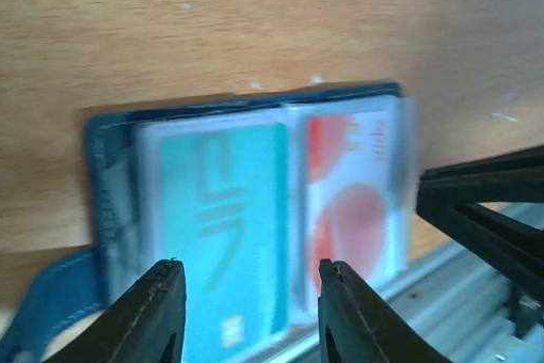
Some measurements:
Question: Homework: in the wrist camera image, how far above or below the gripper axis is the blue strap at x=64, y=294? (in centimeters)
Answer: Shift 2.4 cm down to line up.

Question: Please report the left/right offset of the teal credit card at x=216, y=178 from the gripper. (in centimeters)
Answer: It's 1.3 cm to the left.

Question: lateral offset of the blue strap from the end effector's fingertips. (in centimeters)
Answer: Looks like 5.6 cm to the left.

